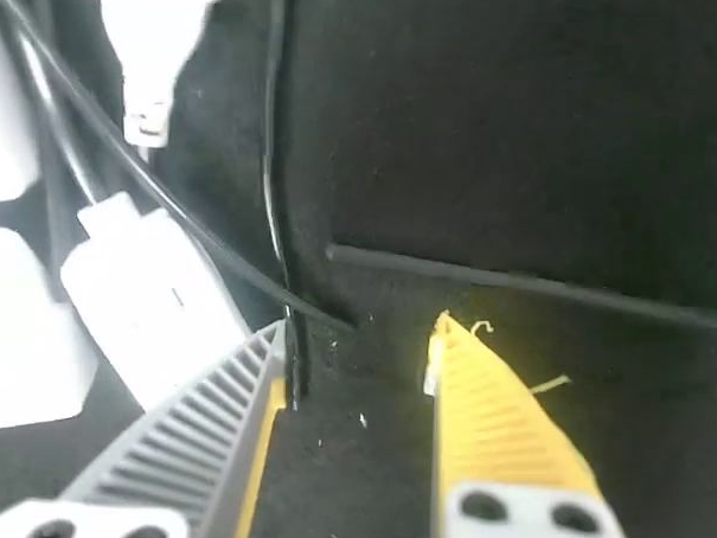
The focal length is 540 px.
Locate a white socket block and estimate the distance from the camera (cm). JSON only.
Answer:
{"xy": [157, 306], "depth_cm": 13.9}

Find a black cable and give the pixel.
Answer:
(273, 218)

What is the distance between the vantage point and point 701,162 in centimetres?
14.6

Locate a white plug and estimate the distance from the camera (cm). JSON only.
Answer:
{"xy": [157, 50], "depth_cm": 12.4}

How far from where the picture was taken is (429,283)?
0.154 metres

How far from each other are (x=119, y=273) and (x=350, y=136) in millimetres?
68

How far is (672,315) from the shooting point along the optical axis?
0.161 metres

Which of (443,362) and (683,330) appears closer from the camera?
(443,362)

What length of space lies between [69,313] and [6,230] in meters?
0.026

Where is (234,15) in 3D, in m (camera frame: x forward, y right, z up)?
(0.127, -0.030, 0.060)

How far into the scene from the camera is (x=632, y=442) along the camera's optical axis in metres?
0.174

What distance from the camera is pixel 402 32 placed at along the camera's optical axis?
0.428 feet

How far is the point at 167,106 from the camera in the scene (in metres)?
0.132

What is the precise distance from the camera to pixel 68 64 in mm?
126

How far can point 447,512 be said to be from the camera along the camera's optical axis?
75 mm

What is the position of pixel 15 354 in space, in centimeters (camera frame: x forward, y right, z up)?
(13.4, -8.6, -2.2)

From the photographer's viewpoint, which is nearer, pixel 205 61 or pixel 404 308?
pixel 205 61

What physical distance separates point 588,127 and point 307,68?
7.3 centimetres

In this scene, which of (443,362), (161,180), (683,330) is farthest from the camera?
(683,330)

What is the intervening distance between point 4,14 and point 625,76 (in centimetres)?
15.0
